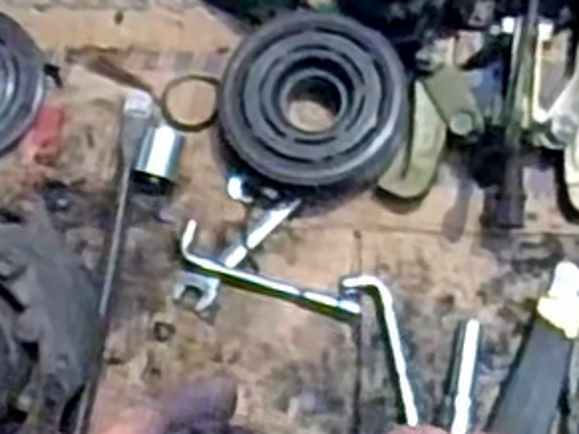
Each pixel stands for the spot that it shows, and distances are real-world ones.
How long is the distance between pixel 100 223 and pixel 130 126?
0.064m

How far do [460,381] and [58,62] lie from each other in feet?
1.068

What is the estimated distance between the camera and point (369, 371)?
0.717 meters

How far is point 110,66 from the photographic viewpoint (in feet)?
2.581

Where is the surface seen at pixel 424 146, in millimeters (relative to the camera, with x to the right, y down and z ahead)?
(83, -43, 741)

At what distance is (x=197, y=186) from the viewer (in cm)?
75.9

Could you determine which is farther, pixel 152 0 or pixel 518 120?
pixel 152 0

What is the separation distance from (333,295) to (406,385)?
0.227ft

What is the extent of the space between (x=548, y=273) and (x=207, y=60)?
10.02 inches

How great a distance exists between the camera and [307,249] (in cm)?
74.5

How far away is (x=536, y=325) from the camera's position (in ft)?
2.333

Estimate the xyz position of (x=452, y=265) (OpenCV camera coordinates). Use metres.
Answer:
(0.099, 0.030, 0.737)

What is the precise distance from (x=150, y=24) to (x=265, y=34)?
0.092 metres

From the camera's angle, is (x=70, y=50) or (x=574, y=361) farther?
(x=70, y=50)

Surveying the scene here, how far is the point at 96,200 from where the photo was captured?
2.527 feet

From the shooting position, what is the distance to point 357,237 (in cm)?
74.5

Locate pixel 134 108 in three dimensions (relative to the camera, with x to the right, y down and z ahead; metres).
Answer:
(-0.097, -0.068, 0.769)

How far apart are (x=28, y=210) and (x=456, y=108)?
10.34 inches

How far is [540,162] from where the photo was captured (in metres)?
0.750

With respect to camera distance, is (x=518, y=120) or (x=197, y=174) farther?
(x=197, y=174)

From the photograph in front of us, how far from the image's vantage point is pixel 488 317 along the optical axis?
72.7 centimetres
